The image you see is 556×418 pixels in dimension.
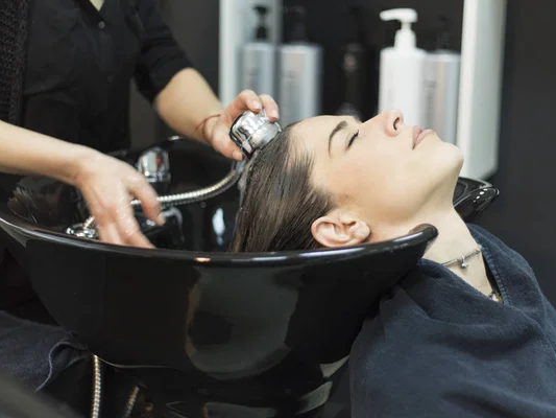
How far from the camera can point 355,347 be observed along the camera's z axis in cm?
91

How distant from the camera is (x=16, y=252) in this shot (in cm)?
100

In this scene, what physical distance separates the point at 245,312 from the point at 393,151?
32 cm

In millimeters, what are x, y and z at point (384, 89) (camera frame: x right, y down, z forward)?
(233, -261, 1780)

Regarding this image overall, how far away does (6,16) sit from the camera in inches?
47.3

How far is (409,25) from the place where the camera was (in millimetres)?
1811

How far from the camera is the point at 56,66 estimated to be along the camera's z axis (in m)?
1.28

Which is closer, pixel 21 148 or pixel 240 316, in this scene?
pixel 240 316

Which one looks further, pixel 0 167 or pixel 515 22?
pixel 515 22

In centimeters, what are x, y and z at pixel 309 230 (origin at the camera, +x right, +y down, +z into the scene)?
(4, 3, 104)

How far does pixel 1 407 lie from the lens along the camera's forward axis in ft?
1.66

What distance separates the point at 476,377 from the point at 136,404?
19.2 inches

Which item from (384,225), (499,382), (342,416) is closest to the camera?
(499,382)

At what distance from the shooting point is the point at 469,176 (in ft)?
5.80

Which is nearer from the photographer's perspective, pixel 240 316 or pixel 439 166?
pixel 240 316

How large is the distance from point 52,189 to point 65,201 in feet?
0.10

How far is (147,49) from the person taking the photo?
1506mm

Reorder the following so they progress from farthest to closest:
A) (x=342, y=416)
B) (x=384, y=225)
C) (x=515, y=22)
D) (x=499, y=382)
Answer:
(x=515, y=22) > (x=342, y=416) > (x=384, y=225) > (x=499, y=382)

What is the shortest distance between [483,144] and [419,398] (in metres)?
1.15

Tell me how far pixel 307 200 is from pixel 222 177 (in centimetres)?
41

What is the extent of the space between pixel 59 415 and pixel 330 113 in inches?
64.1

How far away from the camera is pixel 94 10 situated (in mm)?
1331

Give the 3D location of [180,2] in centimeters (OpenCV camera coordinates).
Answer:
(-25, -52, 207)
